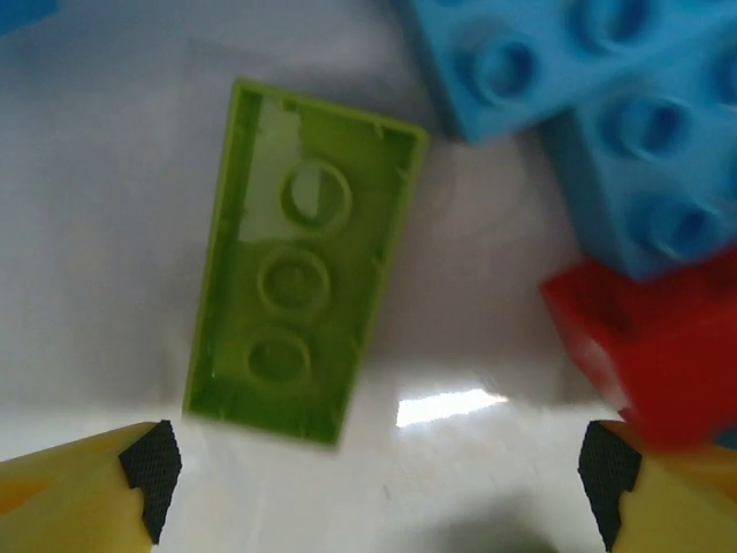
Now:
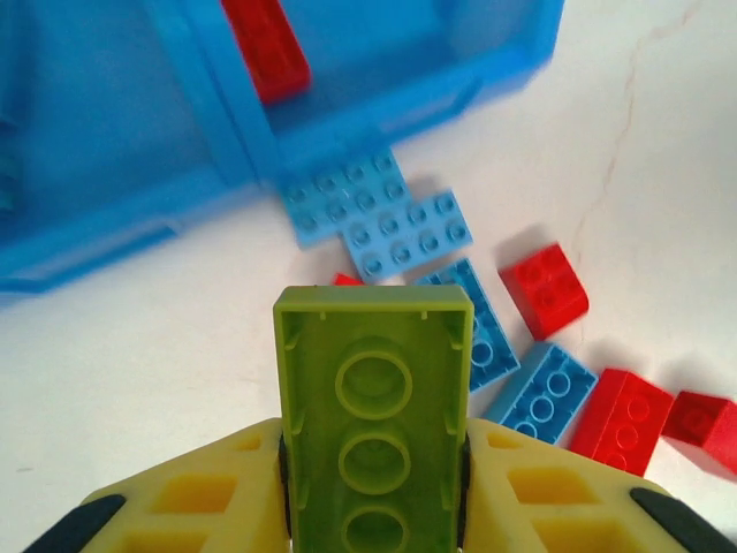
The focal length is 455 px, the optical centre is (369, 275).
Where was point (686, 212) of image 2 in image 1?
out of view
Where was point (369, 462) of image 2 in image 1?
moved
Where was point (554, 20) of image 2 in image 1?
out of view
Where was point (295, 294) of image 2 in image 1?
moved
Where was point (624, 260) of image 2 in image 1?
out of view
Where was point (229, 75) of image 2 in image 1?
out of view
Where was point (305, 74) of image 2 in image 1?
out of view
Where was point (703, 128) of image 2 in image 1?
out of view
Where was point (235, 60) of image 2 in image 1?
out of view
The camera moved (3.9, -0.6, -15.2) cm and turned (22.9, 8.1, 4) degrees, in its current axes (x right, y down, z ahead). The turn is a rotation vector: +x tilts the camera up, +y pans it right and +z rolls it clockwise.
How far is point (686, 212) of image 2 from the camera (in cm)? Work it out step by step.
In image 1: out of view, so can't triangulate
Depth by eye ≈ 28.1 cm
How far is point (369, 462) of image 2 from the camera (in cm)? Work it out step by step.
In image 1: it moved, so can't triangulate
Depth by eye ≈ 8.1 cm
